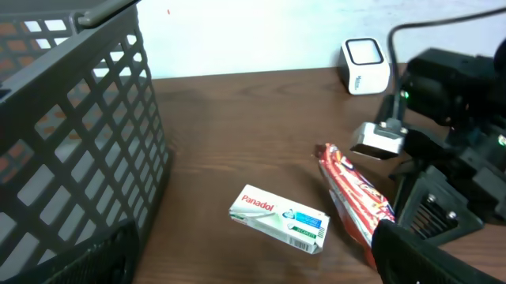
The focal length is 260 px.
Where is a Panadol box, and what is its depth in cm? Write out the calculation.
Pixel: (279, 219)
Edges: (235, 200), (324, 236)
Size in pixels = √((324 - 235)² + (236 - 200)²) = 96 px
Physical size ≈ 12.9 cm
Distance from the camera = focal length · physical size / size in pixels = 260 · 12.9 / 96 = 34.9 cm
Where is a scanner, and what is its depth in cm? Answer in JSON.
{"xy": [366, 65], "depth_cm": 55.0}
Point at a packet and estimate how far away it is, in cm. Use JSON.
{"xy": [354, 197], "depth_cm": 26.3}
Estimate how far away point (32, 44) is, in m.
0.35
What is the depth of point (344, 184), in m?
0.27
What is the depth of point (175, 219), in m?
0.37
